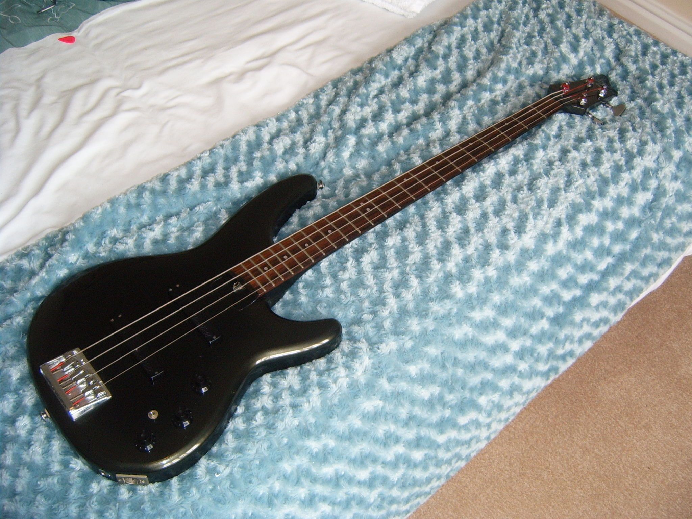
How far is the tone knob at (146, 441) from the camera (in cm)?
84.9
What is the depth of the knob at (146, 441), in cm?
84.9
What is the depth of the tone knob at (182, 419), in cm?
87.0
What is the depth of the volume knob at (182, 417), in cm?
87.0
